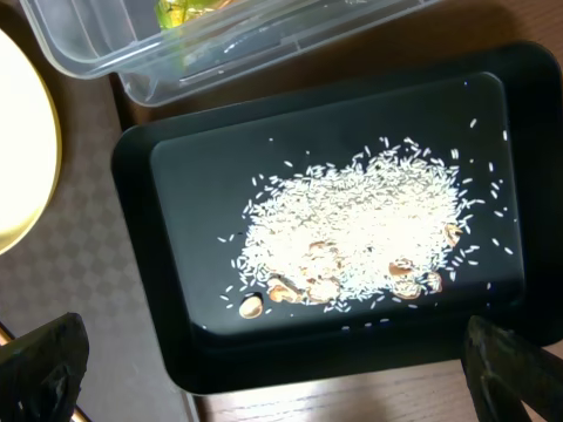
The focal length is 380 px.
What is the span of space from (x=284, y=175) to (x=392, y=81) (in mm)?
94

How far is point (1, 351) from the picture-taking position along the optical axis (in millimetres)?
72

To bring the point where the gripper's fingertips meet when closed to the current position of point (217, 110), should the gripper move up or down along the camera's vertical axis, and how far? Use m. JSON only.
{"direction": "up", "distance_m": 0.097}

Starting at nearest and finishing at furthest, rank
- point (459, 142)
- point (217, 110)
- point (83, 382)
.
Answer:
point (217, 110) → point (459, 142) → point (83, 382)

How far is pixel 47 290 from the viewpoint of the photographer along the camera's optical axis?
0.292 metres

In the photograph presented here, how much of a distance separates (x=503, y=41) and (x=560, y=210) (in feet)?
0.374

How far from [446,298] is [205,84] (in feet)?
0.750

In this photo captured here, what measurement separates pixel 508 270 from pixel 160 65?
28.1 centimetres

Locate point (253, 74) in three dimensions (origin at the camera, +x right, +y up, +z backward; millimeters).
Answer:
(-19, 93, -258)

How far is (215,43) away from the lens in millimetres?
244

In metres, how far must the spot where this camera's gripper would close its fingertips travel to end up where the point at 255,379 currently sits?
0.196

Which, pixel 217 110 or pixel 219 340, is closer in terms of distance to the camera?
pixel 217 110

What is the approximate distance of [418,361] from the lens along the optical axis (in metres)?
0.261

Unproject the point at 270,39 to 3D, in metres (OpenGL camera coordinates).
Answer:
(-0.008, 0.113, -0.248)

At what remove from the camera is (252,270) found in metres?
0.281

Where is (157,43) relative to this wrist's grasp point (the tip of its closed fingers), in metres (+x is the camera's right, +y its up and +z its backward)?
(-0.051, 0.107, -0.068)

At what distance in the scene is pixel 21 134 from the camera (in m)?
0.269

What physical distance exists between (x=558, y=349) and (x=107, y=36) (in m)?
0.392

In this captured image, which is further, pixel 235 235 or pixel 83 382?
pixel 83 382

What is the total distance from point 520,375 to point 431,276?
0.212 m

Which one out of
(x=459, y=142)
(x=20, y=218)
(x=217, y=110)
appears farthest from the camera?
(x=20, y=218)

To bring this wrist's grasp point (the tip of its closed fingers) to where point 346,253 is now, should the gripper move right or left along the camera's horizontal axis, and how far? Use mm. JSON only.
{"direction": "right", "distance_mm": 49}

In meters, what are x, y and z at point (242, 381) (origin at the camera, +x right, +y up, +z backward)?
(-0.028, -0.121, -0.270)

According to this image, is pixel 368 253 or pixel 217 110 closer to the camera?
pixel 217 110

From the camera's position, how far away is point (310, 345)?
287 millimetres

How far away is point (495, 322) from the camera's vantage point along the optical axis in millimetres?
275

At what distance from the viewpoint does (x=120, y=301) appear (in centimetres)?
29.1
